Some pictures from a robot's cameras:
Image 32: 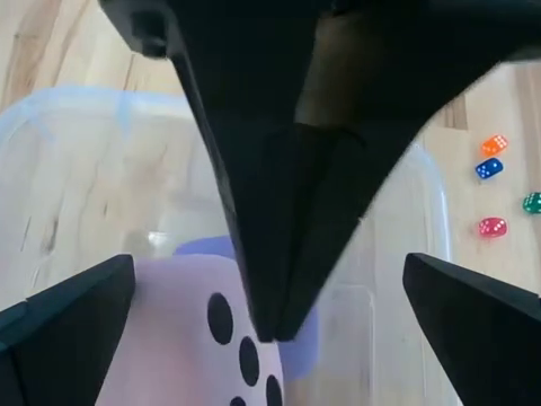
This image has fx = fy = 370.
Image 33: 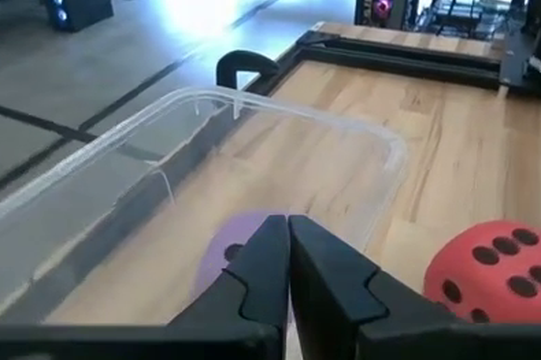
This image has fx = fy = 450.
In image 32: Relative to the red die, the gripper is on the left.
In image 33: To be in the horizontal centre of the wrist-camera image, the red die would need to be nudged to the left.
